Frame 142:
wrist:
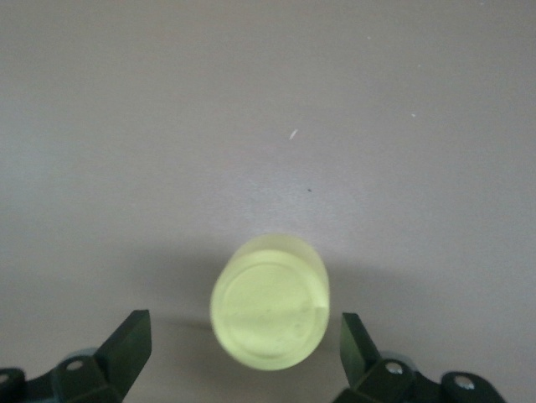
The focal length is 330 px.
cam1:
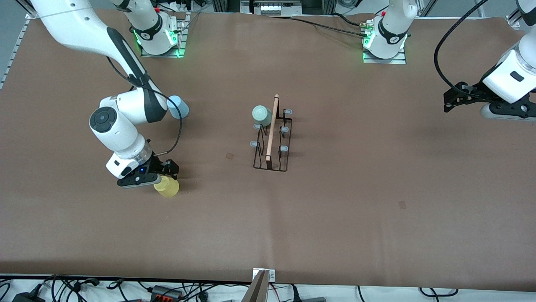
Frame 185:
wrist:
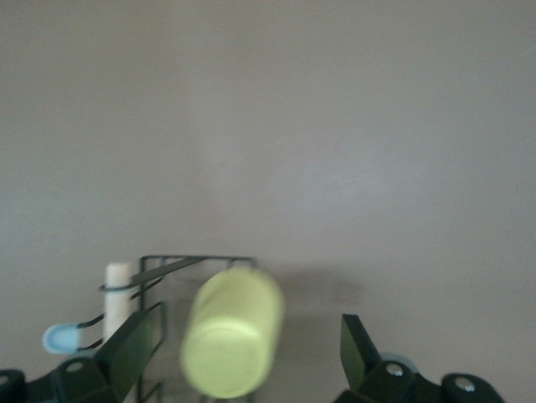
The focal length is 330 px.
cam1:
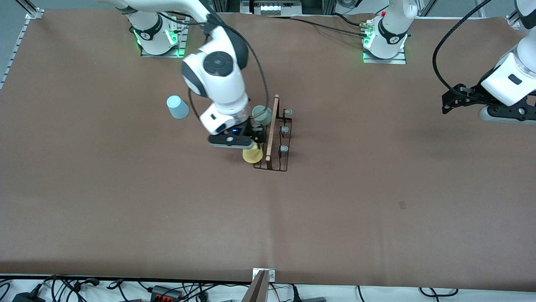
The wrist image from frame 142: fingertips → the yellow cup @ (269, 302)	2.3 centimetres
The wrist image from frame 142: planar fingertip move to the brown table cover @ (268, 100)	right 1.0 centimetres; up 12.7 centimetres
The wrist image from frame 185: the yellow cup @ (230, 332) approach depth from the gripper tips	2.1 centimetres
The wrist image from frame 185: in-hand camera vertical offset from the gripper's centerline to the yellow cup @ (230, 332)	down 1.7 centimetres
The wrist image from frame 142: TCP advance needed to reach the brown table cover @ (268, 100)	10.0 centimetres
